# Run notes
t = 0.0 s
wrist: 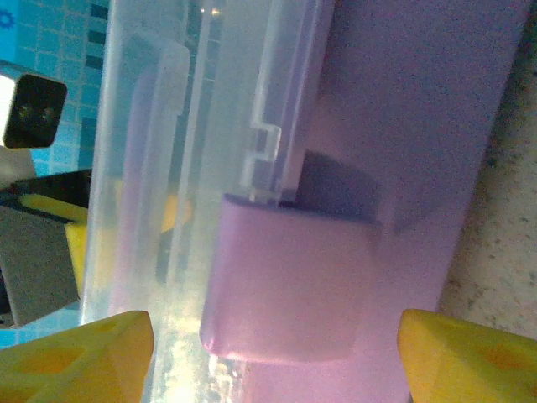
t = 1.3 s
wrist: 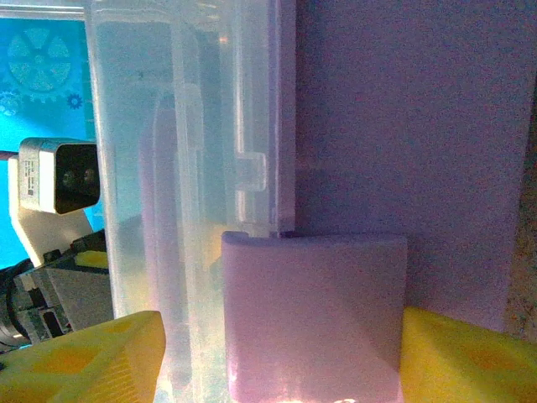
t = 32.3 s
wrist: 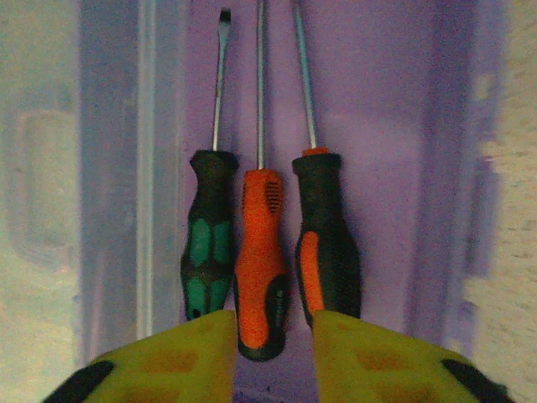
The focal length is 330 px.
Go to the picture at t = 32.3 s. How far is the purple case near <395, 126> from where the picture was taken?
The camera depth at the purple case near <395, 126> is 167 mm.
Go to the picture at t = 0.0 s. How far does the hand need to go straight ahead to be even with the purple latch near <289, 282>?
The approach depth from the fingertips to the purple latch near <289, 282> is about 5 mm.
